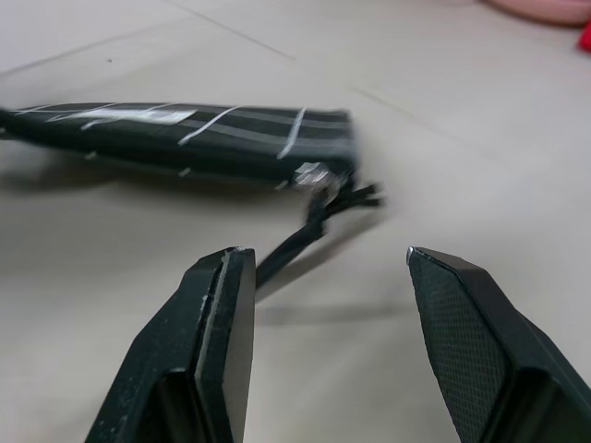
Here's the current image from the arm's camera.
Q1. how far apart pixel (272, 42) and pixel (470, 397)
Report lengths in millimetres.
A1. 347 millimeters

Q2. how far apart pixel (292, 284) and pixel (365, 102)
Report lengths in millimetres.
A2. 175 millimeters

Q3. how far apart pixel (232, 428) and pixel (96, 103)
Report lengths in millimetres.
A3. 202 millimeters

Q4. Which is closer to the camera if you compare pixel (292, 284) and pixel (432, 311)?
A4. pixel (432, 311)

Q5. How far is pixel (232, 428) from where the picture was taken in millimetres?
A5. 62 millimeters

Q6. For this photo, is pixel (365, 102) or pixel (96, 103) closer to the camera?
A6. pixel (96, 103)

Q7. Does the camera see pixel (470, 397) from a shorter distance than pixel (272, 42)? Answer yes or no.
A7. yes

